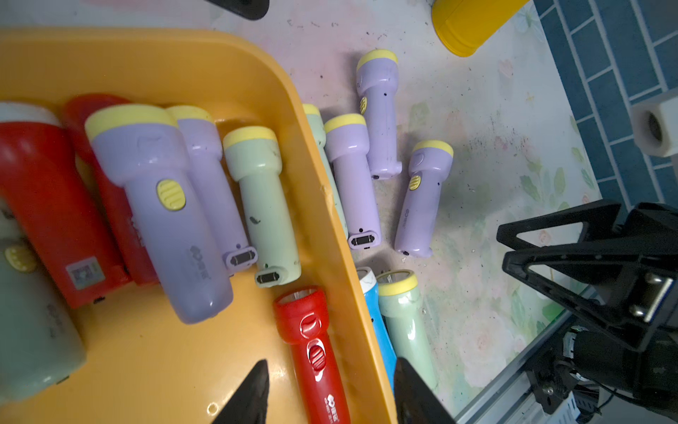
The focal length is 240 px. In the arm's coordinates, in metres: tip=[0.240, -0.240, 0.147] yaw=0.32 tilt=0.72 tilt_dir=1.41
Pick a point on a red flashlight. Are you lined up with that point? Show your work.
Red flashlight: pixel (311, 337)
Where the gripper would land if it went straight down: (284, 316)
Error right in the picture ≈ 0.021 m
Error up in the picture ≈ -0.016 m
Picture right, in the arm's axes = (cos(yaw), sin(yaw)) = (cos(0.32), sin(0.32)) = (0.949, 0.315)
Picture up, in the arm's axes = (-sin(yaw), cos(yaw)) = (-0.315, 0.949)
Move = error right * picture right + error up * picture up = 0.021 * (0.949, 0.315) + (-0.016) * (-0.315, 0.949) = (0.025, -0.009) m
Goal = tip + move = (0.240, -0.240) + (0.025, -0.009) = (0.265, -0.249) m
Length of the move = sqrt(0.025^2 + (-0.009)^2) = 0.027 m
Lined up (within 0.02 m)? 0.027 >= 0.02, so no
